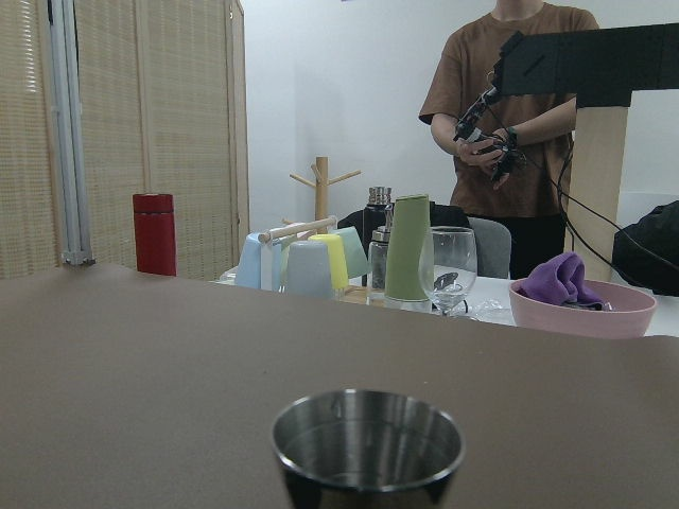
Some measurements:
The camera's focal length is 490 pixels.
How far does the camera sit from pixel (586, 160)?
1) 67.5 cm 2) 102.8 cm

2

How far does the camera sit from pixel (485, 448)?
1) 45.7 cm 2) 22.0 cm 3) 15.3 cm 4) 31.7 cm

4

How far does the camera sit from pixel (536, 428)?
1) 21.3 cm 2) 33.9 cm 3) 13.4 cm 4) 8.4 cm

2

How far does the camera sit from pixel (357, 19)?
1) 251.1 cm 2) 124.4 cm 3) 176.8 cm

1

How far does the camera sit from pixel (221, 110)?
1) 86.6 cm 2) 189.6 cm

2

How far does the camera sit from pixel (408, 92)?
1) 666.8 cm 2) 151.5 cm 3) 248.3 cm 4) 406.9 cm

3

